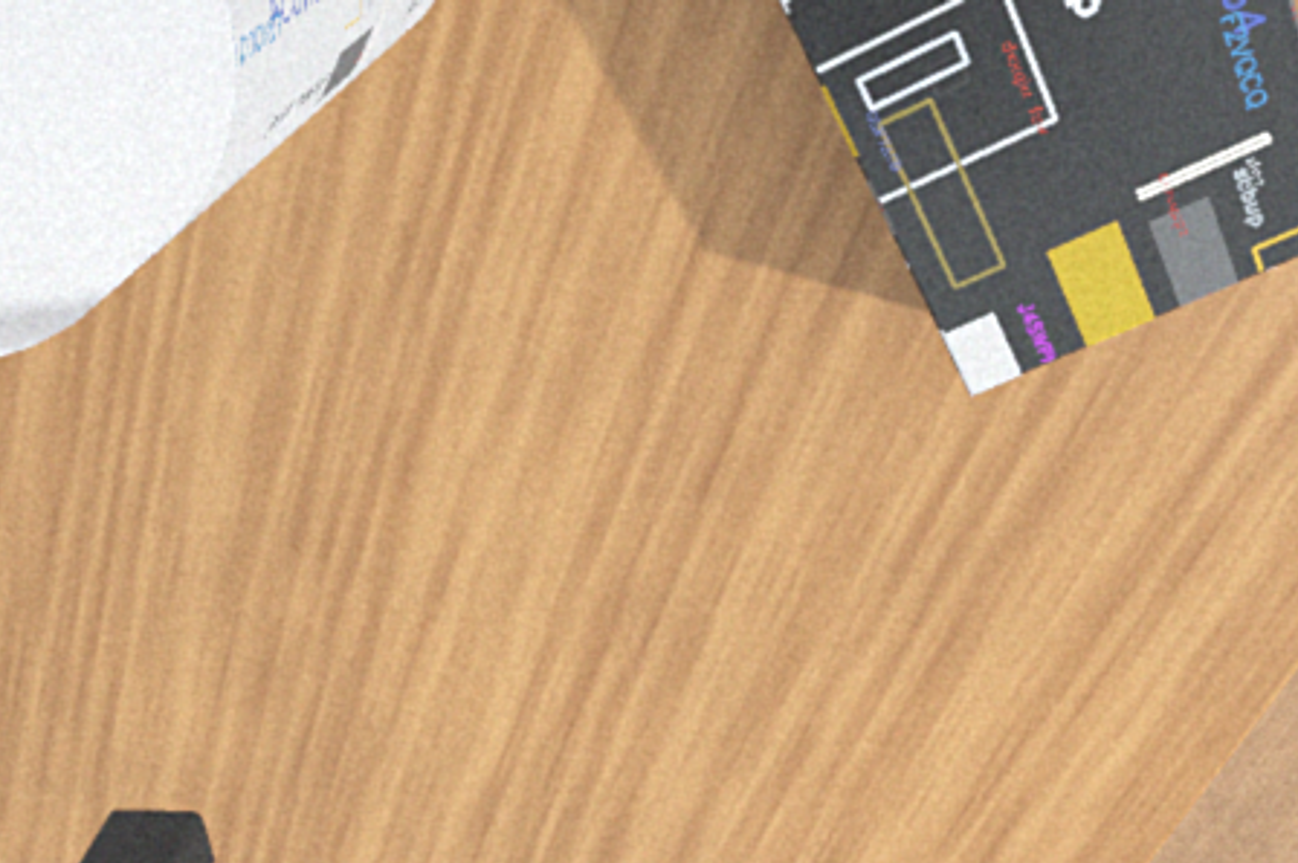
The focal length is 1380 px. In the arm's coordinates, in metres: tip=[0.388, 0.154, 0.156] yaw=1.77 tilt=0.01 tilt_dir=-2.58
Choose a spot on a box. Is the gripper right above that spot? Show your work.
Box: pixel (1079, 157)
Spot straight below the gripper: (811, 252)
Offset right in the image ~ 0.040 m
Offset up in the image ~ 0.029 m
Image right, in the arm's axes = (cos(yaw), sin(yaw)) = (cos(1.77), sin(1.77)) = (-0.198, 0.980)
Image up, in the arm's axes = (-sin(yaw), cos(yaw)) = (-0.980, -0.198)
Move = offset right * image right + offset up * image up = 0.040 * (-0.198, 0.980) + 0.029 * (-0.980, -0.198) = (-0.036, 0.033) m
New position = tip + move = (0.388, 0.154) + (-0.036, 0.033) = (0.352, 0.187) m
Length of the move = sqrt((-0.036)**2 + 0.033**2) = 0.049 m
Lined up (within 0.02 m)? 0.049 >= 0.02, so no
